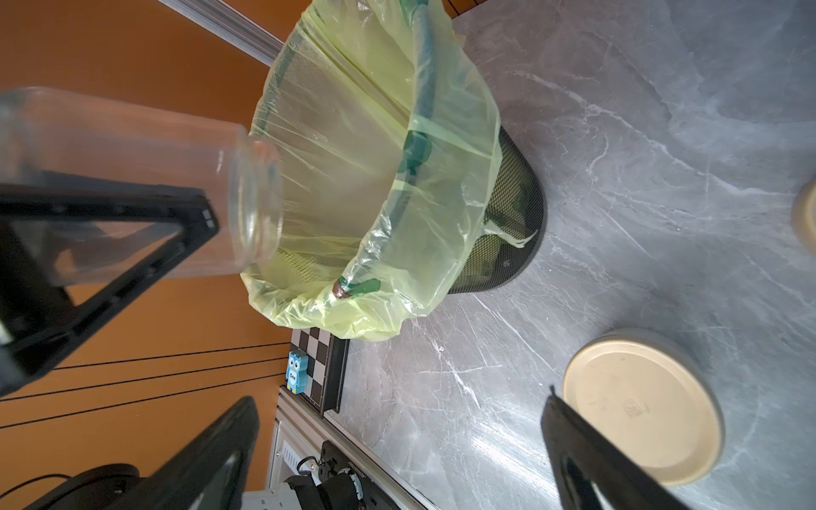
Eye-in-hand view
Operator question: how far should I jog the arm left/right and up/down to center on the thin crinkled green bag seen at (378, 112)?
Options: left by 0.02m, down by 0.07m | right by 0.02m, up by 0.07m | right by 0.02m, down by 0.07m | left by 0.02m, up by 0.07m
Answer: left by 0.02m, up by 0.07m
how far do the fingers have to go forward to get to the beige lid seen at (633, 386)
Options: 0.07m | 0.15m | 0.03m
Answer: 0.07m
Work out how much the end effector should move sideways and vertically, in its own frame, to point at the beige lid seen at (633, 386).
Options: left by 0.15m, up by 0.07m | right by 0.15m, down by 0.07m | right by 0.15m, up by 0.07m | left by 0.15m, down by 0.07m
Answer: right by 0.15m, down by 0.07m
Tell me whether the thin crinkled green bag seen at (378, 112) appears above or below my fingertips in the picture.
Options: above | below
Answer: above
